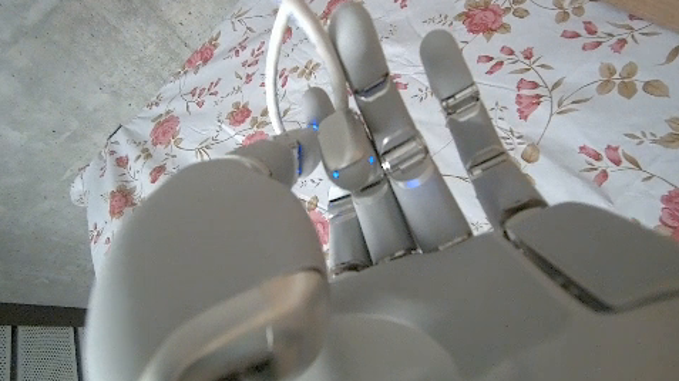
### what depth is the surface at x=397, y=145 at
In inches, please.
4.5

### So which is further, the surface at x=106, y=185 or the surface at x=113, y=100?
surface at x=113, y=100

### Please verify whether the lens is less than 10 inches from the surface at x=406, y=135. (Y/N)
Y

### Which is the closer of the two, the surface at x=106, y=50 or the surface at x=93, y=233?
surface at x=93, y=233

